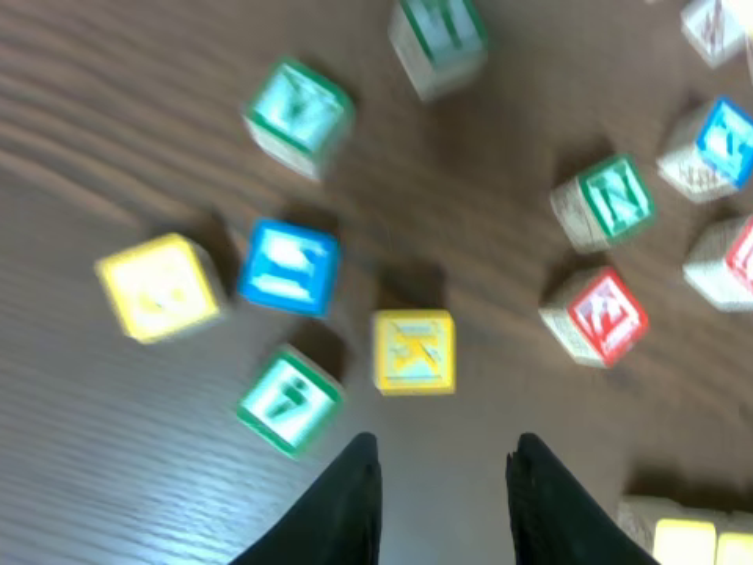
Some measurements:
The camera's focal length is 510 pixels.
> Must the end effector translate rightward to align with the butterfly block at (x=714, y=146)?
Yes.
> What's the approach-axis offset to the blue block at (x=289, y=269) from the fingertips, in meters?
Approx. 0.104 m.
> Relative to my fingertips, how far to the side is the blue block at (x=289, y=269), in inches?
Looks like 2.2 in left.
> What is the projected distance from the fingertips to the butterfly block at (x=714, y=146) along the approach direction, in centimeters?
Roughly 16.9 cm ahead of the tips.
